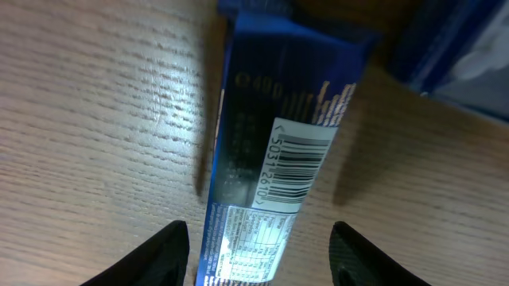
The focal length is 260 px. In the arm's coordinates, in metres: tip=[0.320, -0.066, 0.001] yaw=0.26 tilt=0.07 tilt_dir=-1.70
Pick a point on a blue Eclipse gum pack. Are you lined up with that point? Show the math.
Blue Eclipse gum pack: pixel (294, 63)
Spot straight below the gripper: (253, 234)
Error right in the picture ≈ 0.010 m
Error up in the picture ≈ 0.064 m
Picture right, in the arm's axes = (cos(yaw), sin(yaw)) = (cos(0.26), sin(0.26)) = (0.966, 0.257)
Picture up, in the arm's axes = (-sin(yaw), cos(yaw)) = (-0.257, 0.966)
Move = error right * picture right + error up * picture up = 0.010 * (0.966, 0.257) + 0.064 * (-0.257, 0.966) = (-0.007, 0.064) m
Goal = tip + move = (0.320, -0.066) + (-0.007, 0.064) = (0.313, -0.002) m
Distance to move = sqrt((-0.007)^2 + 0.064^2) = 0.064 m
Lined up (within 0.02 m)? 0.064 >= 0.02, so no
